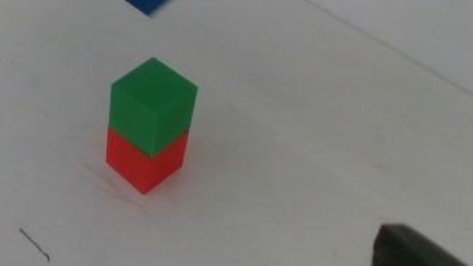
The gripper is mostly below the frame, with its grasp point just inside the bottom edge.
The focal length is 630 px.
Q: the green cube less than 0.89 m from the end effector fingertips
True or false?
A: true
